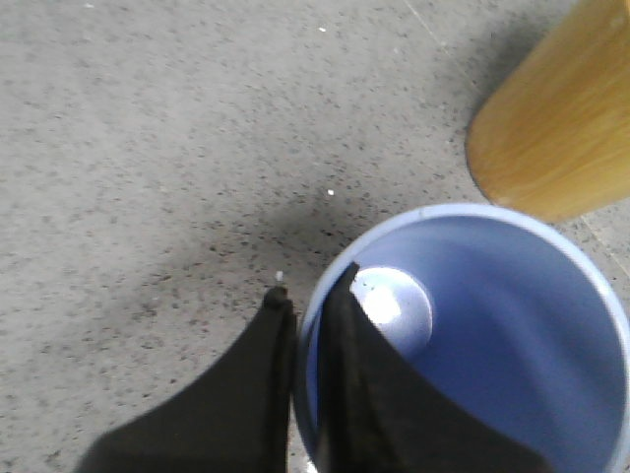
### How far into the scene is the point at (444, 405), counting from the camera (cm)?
7.3 centimeters

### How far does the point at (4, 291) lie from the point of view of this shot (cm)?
24.0 centimeters

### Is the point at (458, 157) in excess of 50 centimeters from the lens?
No

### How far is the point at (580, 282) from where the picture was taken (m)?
0.119 meters

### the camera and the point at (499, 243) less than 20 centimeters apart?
Yes

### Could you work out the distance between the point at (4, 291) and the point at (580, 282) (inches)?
9.9 inches

